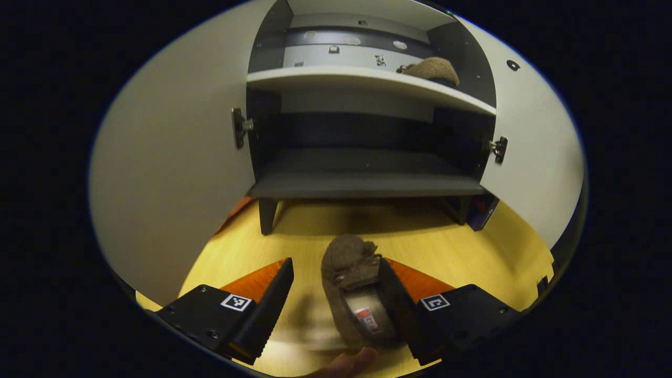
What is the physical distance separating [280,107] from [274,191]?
0.304 m

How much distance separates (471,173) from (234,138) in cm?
43.8

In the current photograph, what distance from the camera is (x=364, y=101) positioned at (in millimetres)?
383

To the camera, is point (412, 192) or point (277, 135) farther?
point (277, 135)

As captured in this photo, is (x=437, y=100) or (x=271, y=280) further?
(x=437, y=100)

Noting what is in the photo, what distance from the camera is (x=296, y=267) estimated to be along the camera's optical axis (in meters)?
0.221

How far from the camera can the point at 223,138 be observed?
0.468 feet

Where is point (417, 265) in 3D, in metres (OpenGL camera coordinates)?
(0.126, -0.129, -0.212)

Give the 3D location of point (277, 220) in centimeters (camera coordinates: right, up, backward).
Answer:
(-11.4, -6.4, -31.2)

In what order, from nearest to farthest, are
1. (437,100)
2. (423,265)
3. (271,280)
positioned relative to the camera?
(271,280), (423,265), (437,100)

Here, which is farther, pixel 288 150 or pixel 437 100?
pixel 288 150

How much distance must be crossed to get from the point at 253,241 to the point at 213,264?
9.1 cm

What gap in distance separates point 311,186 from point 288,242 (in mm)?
123

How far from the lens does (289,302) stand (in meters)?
0.167

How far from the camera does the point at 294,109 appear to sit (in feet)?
1.279

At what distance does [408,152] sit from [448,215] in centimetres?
21.7

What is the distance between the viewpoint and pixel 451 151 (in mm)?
351

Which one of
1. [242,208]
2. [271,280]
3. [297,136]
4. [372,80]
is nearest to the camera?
[271,280]

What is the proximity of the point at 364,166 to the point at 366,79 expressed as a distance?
0.175 metres

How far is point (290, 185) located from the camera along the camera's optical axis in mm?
226

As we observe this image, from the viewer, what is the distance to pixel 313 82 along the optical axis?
218 millimetres

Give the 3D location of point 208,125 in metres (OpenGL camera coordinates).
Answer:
(-0.118, 0.070, -0.111)

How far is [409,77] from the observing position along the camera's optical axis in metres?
0.163
